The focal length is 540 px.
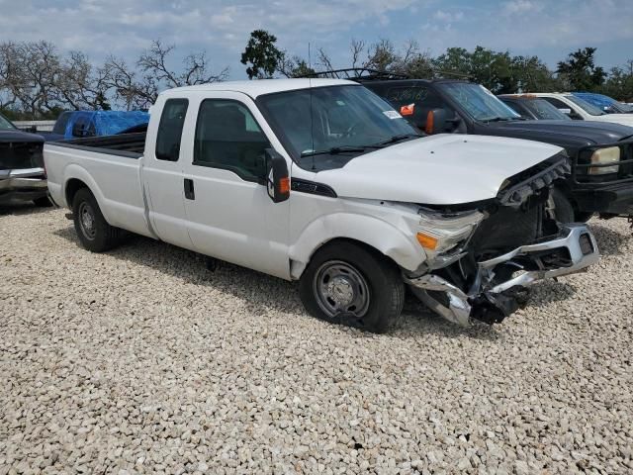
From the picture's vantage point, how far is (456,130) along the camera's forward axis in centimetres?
667

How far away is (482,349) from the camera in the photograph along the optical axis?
3910mm

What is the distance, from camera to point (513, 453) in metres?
2.87

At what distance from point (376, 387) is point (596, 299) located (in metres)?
2.53

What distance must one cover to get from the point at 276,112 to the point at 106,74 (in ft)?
101

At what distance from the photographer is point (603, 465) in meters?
2.77

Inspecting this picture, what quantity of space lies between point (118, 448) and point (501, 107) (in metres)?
6.50

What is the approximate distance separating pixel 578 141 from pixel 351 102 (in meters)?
2.56

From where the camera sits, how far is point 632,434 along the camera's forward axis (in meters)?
2.98

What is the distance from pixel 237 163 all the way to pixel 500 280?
233 centimetres

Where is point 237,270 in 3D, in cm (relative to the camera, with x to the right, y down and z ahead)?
(-84, 35, 577)

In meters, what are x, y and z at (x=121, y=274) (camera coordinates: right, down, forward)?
(-2.11, 0.40, 5.84)

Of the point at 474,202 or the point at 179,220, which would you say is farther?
the point at 179,220

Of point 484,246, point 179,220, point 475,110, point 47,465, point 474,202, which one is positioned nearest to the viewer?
point 47,465

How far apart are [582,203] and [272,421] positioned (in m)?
4.13

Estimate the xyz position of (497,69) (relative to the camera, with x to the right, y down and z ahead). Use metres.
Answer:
(15.05, -13.91, 44.78)

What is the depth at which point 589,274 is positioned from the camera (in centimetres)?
545

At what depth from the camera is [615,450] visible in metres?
2.86

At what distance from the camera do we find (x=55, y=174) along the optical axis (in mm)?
6883

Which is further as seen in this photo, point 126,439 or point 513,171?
point 513,171

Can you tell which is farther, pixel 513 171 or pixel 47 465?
pixel 513 171

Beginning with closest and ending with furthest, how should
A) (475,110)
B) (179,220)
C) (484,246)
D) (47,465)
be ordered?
1. (47,465)
2. (484,246)
3. (179,220)
4. (475,110)

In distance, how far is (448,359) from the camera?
3785 mm
